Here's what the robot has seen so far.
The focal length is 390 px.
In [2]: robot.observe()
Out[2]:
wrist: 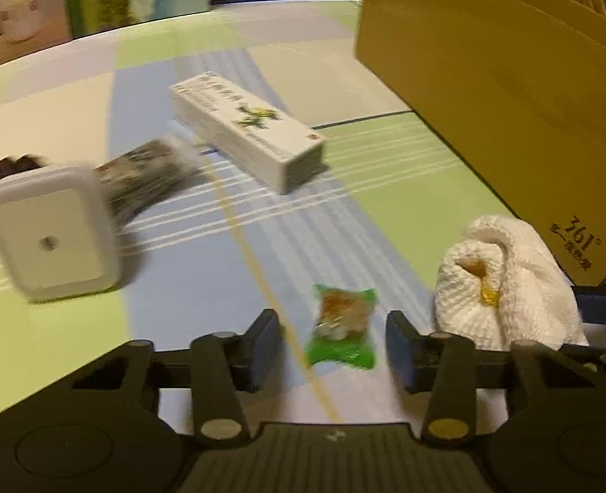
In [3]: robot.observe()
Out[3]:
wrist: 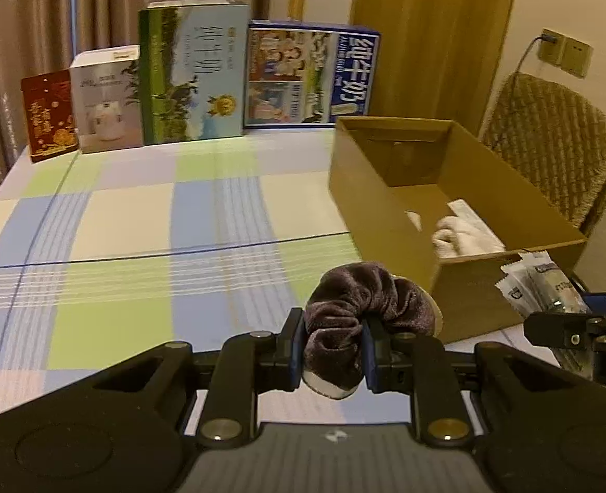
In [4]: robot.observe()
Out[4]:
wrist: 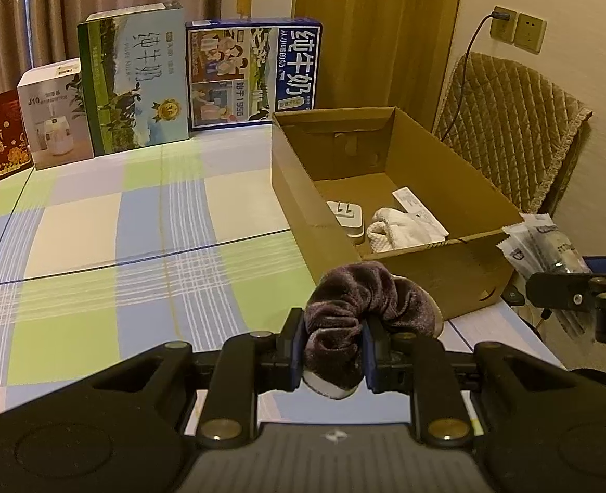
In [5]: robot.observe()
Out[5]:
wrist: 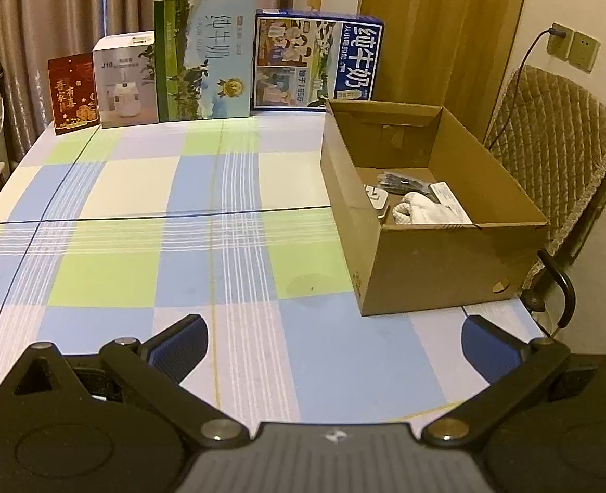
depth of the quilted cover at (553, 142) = 30.9 inches
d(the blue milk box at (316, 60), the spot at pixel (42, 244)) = 25.6 inches
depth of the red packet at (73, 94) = 26.6 inches
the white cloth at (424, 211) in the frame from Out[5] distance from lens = 16.6 inches
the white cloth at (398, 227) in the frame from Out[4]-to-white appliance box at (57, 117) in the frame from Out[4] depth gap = 7.9 inches
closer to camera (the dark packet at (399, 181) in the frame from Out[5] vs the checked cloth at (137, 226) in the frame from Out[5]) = The checked cloth
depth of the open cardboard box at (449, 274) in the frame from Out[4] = 14.4 inches
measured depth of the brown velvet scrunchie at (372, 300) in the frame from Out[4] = 5.6 inches
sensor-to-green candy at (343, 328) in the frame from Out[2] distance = 6.4 inches
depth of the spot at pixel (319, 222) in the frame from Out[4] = 15.9 inches
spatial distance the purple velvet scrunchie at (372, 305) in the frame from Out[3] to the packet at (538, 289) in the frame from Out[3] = 4.4 inches
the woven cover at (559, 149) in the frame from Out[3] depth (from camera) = 30.2 inches
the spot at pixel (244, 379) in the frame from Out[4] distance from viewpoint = 3.2 inches
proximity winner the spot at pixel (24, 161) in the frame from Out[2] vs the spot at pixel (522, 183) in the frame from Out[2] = The spot at pixel (24, 161) in the frame from Out[2]
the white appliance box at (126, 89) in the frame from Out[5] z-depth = 27.5 inches
